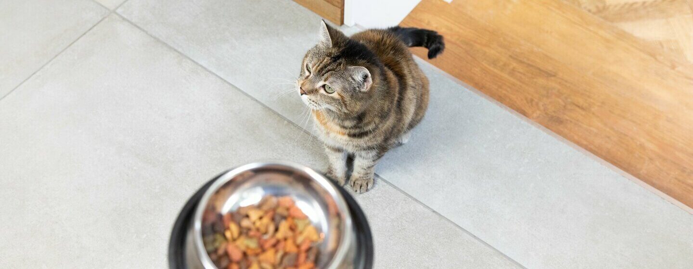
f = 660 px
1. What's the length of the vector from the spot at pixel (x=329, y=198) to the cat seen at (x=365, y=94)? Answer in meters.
0.47 m.
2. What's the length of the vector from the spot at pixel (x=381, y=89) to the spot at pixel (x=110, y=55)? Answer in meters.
0.80 m.
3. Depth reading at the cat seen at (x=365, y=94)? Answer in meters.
1.18 m.
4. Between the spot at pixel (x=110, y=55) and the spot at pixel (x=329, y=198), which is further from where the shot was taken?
The spot at pixel (x=110, y=55).
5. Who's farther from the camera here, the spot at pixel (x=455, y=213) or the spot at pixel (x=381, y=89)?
The spot at pixel (x=455, y=213).
